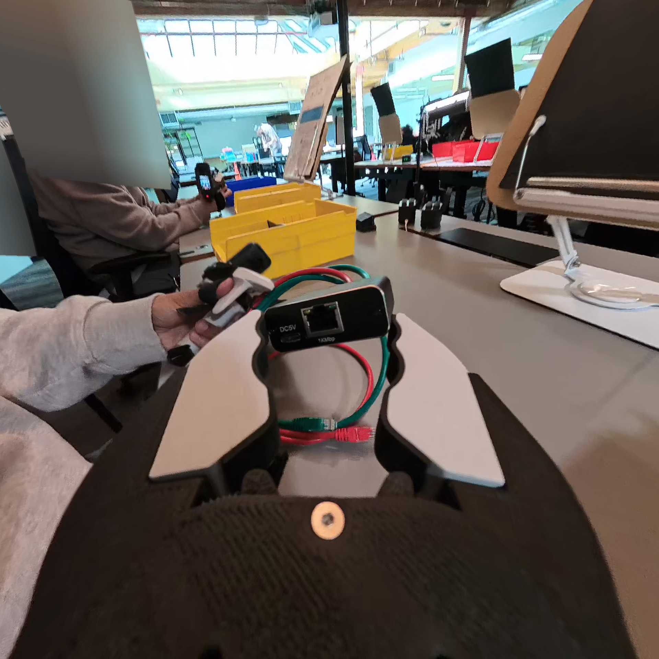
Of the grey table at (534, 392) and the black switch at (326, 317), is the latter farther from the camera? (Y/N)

N.

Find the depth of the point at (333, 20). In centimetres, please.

Roughly 472.0 cm.

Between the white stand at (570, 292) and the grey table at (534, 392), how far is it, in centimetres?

roughly 23.0 cm

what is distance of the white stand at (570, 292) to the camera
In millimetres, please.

It's roughly 401 mm from the lens.

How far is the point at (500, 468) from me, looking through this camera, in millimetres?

Approximately 64 mm.

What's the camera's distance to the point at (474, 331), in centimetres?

Roughly 35.9 cm.

